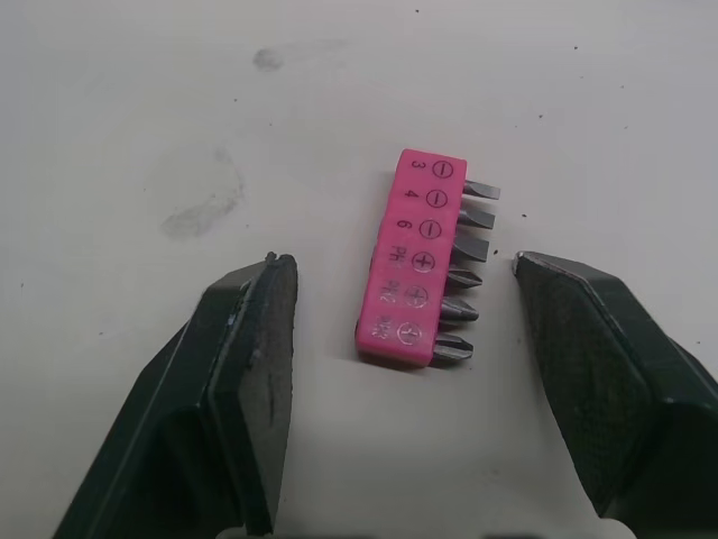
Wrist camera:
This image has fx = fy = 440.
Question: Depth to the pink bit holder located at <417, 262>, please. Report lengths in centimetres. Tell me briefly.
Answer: That's 9.0 cm.

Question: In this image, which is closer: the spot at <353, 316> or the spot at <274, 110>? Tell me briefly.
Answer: The spot at <353, 316>.

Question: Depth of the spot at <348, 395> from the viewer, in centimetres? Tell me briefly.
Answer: Around 8.9 cm.

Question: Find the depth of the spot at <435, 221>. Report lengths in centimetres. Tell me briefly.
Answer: Close to 9.4 cm.

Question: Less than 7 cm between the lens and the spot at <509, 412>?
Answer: no

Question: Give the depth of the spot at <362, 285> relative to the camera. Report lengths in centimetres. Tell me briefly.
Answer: About 9.9 cm from the camera.

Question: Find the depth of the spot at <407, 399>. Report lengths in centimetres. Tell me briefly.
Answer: That's 8.9 cm.

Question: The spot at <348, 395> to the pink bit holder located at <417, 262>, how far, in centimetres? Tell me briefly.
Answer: Best guess: 3.0 cm.

